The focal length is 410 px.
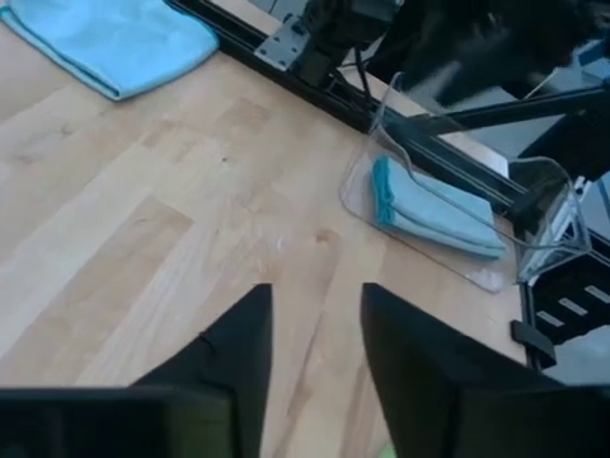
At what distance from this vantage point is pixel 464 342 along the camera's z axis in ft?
0.242

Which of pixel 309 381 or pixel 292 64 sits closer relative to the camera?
pixel 309 381

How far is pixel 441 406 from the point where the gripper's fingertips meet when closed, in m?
0.048

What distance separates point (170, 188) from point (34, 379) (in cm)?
19.6

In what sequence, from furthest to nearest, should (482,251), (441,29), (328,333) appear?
(482,251) → (328,333) → (441,29)

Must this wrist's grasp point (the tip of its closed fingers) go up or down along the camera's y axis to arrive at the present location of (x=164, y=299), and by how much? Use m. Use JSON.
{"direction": "down", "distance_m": 0.035}

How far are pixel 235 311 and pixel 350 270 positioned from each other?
33.8 cm

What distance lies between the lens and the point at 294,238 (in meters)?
0.413

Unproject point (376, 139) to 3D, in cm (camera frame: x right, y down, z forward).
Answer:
(10.0, -12.6, 58.6)

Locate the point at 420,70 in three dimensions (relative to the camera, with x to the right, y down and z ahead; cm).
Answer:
(8.1, -11.2, 29.6)

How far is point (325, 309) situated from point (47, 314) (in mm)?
222

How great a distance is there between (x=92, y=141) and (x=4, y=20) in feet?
0.624

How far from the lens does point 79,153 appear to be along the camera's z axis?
0.363 meters

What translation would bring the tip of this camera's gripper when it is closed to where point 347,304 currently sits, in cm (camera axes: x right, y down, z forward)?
(3.6, 5.1, 28.1)

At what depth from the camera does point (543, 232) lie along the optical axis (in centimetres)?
54.5

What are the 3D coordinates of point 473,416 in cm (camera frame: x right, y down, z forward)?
(2.3, 2.6, 5.8)

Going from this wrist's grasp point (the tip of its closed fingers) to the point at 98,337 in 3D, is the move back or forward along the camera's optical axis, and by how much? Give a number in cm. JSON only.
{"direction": "forward", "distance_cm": 16.6}

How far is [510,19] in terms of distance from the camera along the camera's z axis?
0.252 meters

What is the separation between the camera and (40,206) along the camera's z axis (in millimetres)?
315

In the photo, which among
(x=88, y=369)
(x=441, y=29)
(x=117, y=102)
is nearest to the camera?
(x=88, y=369)

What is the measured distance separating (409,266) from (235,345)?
41.3 cm

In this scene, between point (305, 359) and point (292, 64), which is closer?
point (305, 359)

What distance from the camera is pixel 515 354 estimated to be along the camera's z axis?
45.1 centimetres

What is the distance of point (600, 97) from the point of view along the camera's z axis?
51.7 centimetres

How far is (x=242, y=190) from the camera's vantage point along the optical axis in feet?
1.383

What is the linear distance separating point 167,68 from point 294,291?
31.0 cm

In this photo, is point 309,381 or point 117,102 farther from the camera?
point 117,102
